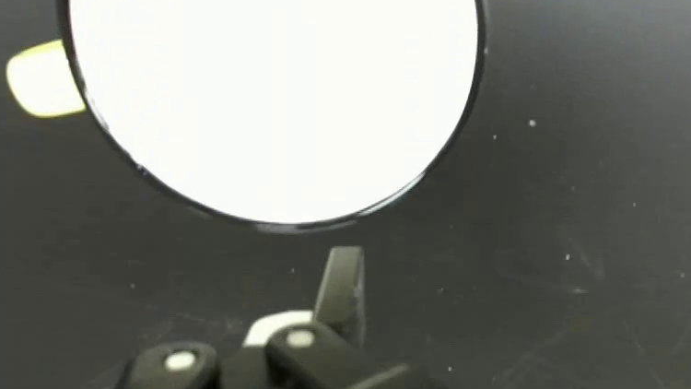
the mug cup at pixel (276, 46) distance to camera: 16 cm
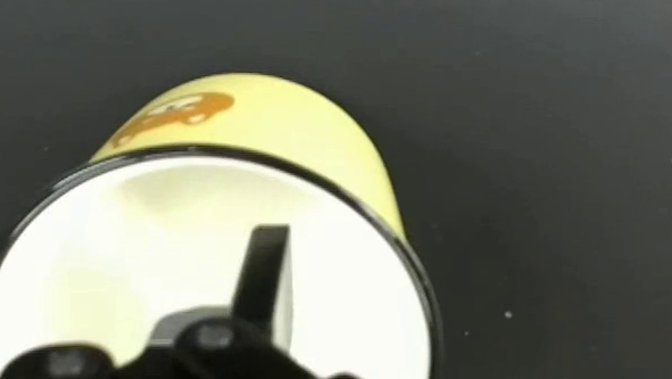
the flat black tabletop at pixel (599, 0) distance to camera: 23 cm
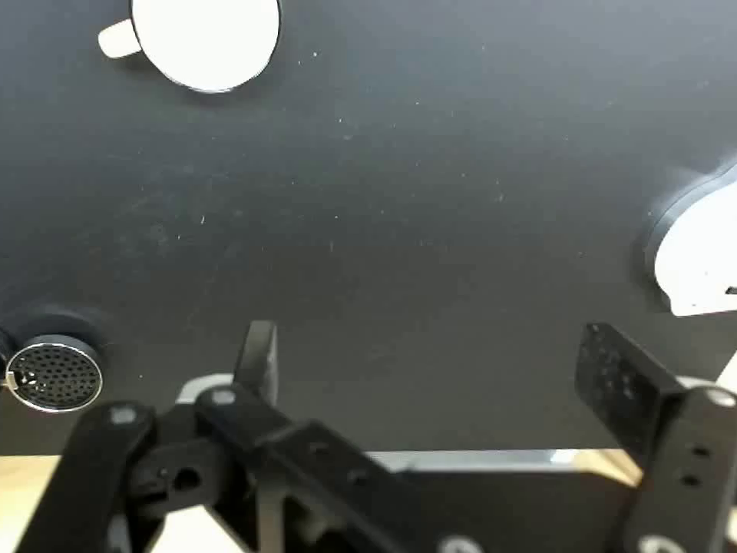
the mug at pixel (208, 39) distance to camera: 36 cm
